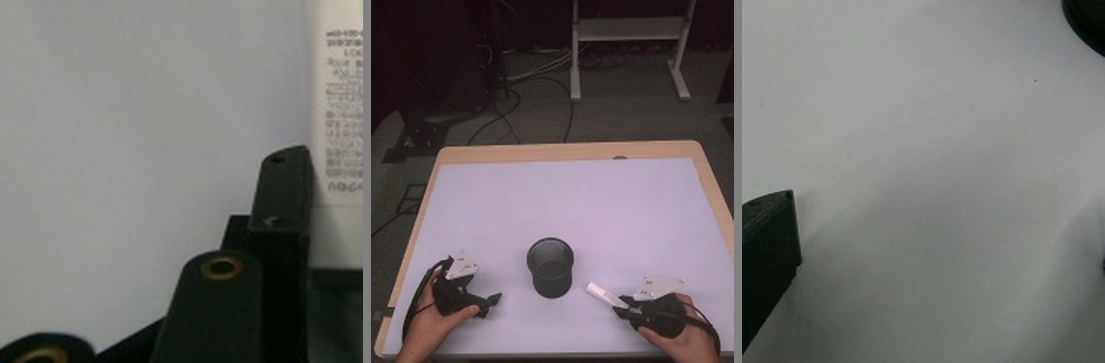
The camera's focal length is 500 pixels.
**Question:** Which object, pixel x=107, y=264 or pixel x=281, y=308, has more distance to the camera?
(A) pixel x=281, y=308 (B) pixel x=107, y=264
**Answer:** B

**Question:** From the camera's point of view, is pixel x=362, y=320 or pixel x=5, y=126 farther away?
(A) pixel x=362, y=320 (B) pixel x=5, y=126
**Answer:** B

**Question:** what's the real distance pixel x=31, y=153 to pixel x=107, y=264
(A) 8.0 cm (B) 11.8 cm (C) 5.4 cm (D) 3.6 cm
**Answer:** D

**Question:** From this vantage point, how far off is pixel x=31, y=153?
(A) 8.4 cm (B) 34.4 cm (C) 21.5 cm (D) 13.4 cm
**Answer:** D

**Question:** what is distance of pixel x=38, y=202 to the camera
(A) 12.7 cm (B) 21.5 cm
**Answer:** A

**Question:** From where this photo was taken, how far away is pixel x=135, y=17?
(A) 30.5 cm (B) 14.7 cm (C) 21.2 cm (D) 10.3 cm
**Answer:** B

**Question:** Estimate how far pixel x=38, y=202 lies from pixel x=5, y=126 in the physical scene.
(A) 1.2 cm (B) 2.5 cm
**Answer:** B

